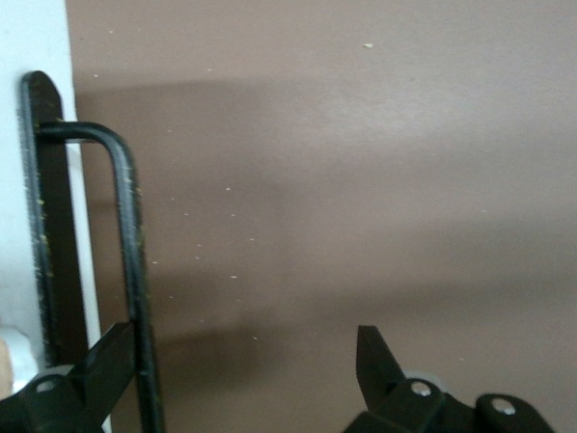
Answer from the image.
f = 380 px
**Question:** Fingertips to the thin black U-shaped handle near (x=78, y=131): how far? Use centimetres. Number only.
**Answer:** 11.7

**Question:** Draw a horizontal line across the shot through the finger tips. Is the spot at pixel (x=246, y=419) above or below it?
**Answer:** below

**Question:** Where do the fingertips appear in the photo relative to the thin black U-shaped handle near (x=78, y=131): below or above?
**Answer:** below

